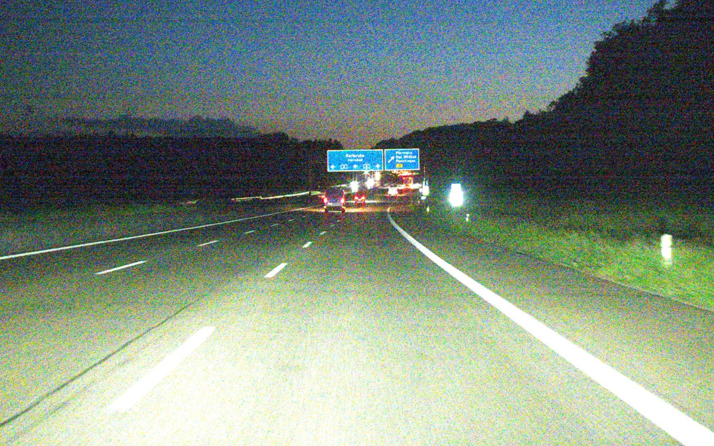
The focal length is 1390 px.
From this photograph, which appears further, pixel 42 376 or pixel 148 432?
pixel 42 376

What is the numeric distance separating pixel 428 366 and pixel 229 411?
138 inches

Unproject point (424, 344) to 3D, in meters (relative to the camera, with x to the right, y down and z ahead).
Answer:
(0.75, 1.34, 15.50)

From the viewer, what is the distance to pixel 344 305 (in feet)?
69.8

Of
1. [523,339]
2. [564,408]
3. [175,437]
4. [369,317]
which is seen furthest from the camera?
[369,317]

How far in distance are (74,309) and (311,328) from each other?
4325 mm

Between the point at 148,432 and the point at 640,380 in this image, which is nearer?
the point at 148,432

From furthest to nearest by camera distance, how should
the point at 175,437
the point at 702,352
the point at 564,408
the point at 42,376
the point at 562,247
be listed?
the point at 562,247 → the point at 702,352 → the point at 42,376 → the point at 564,408 → the point at 175,437

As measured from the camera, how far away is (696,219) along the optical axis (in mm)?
39899

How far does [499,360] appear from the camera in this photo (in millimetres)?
14035

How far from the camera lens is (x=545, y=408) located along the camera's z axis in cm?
1078

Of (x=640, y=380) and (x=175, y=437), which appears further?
(x=640, y=380)

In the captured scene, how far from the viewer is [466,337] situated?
1642cm

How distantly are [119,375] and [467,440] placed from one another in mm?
4334

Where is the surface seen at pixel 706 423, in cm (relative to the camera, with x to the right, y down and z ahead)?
(253, 144, 1009)

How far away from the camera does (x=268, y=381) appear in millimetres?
12146

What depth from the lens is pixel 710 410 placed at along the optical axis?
35.2 ft

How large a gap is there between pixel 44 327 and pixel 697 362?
7.77 metres

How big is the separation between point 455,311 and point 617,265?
36.3 ft

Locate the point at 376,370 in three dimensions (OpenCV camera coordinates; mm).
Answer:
(179, 1380, 13157)

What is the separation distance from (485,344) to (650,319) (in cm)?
458

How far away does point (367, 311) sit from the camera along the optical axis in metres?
19.8

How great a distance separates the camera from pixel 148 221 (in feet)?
209
